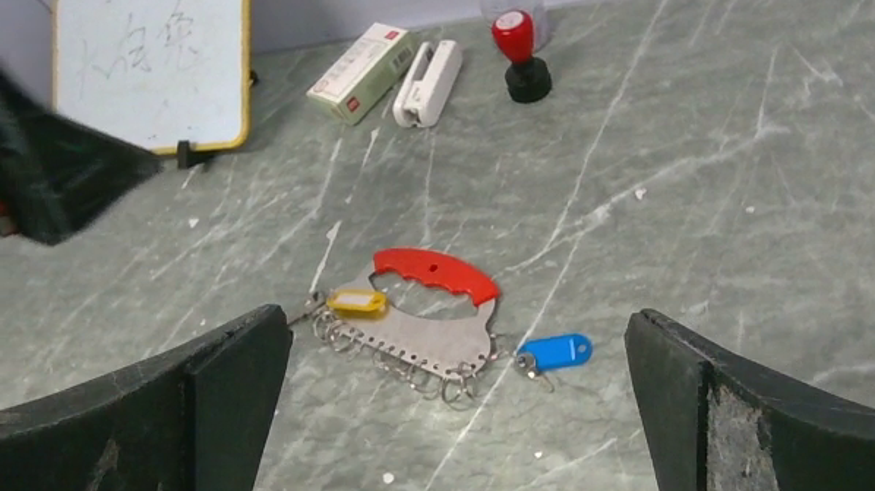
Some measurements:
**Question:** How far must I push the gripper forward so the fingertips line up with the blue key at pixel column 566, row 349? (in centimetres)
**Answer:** 10.5 cm in the pointing direction.

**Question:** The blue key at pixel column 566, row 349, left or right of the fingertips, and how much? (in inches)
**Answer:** 2.3 in to the right, more or less.

